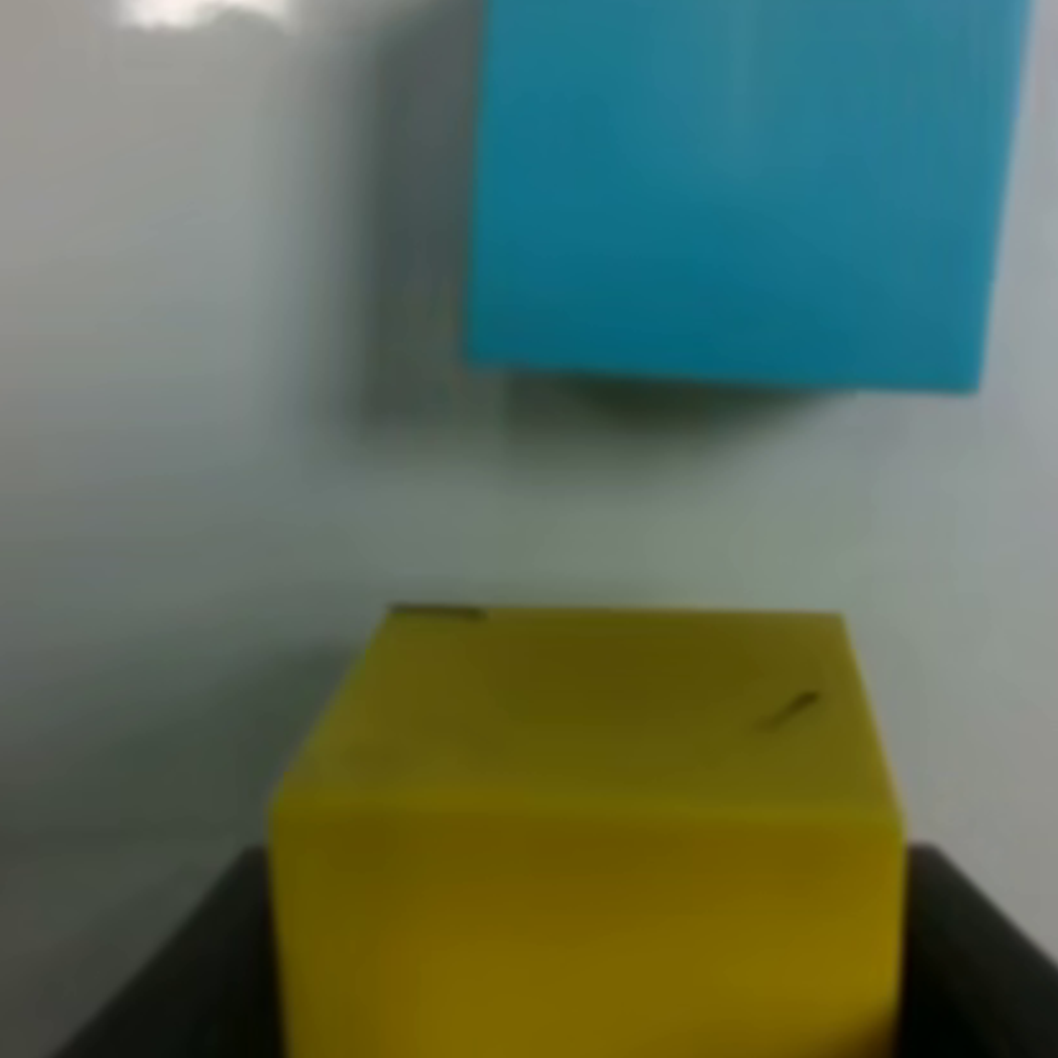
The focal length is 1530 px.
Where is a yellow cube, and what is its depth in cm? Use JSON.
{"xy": [589, 847], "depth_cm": 9.5}
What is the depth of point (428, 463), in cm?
16.4
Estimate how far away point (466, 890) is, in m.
0.096
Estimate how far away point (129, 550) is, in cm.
16.7
